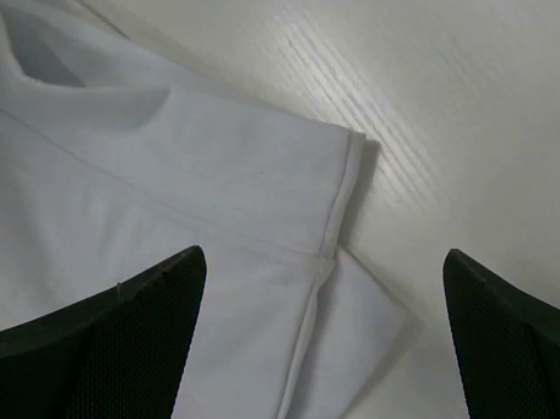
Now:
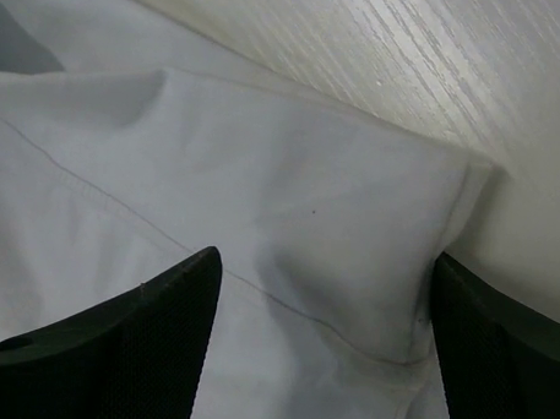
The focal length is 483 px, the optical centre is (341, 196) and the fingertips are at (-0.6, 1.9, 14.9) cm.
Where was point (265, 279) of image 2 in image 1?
[228, 220]
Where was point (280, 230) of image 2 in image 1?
[240, 185]
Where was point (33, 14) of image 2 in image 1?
[74, 55]
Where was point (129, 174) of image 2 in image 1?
[134, 161]
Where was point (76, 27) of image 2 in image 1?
[104, 64]
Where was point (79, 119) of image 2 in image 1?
[100, 124]
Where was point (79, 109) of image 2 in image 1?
[101, 117]
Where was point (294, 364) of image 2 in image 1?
[246, 273]
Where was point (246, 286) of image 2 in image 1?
[217, 224]
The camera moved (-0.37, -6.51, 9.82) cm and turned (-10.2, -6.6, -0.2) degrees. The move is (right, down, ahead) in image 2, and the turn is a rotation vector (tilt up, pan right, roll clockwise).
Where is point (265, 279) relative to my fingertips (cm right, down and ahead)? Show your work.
In image 1: (228, 220)
Lens distortion: small
With the camera's turn undone = (228, 220) rotated by (10.2, 6.6, 0.2) degrees = (285, 134)
Shift in y = 134 - 279 = -145 px
Pixels from centre = 134 - 196 = -62 px
Depth = (focal length * move down - pixels from centre * move ahead) / shift = (483 * (-6.51) - (-62) * 9.82) / (-145) = (-3144.33 - (-608.84)) / (-145) = -2535.49 / (-145) = 17.5 cm
Right of the camera = (x - centre x) * depth / focal length = (265 - 341) * 17.5 / 483 = -2.8 cm
Down from the camera = (y - centre y) * depth / focal length = (279 - 196) * 17.5 / 483 = 3.0 cm
From the fingertips = (right, down, depth) - fingertips = (-2.8, 3.0, 17.5) - (-0.6, 1.9, 14.9) = (-2.2, 1.1, 2.6) cm
Between the fingers? no
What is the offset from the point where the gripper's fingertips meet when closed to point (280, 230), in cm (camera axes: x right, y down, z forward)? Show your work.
In image 1: (240, 185)
Lens distortion: small
With the camera's turn undone = (240, 185) rotated by (10.2, 6.6, 0.2) degrees = (296, 98)
Shift in y = 98 - 230 = -132 px
Pixels from centre = 98 - 196 = -98 px
Depth = (focal length * move down - pixels from centre * move ahead) / shift = (483 * (-6.51) - (-98) * 9.82) / (-132) = (-3144.33 - (-962.36)) / (-132) = -2181.97 / (-132) = 16.5 cm
Right of the camera = (x - centre x) * depth / focal length = (280 - 341) * 16.5 / 483 = -2.1 cm
Down from the camera = (y - centre y) * depth / focal length = (230 - 196) * 16.5 / 483 = 1.2 cm
From the fingertips = (right, down, depth) - fingertips = (-2.1, 1.2, 16.5) - (-0.6, 1.9, 14.9) = (-1.5, -0.7, 1.6) cm
Between the fingers? no
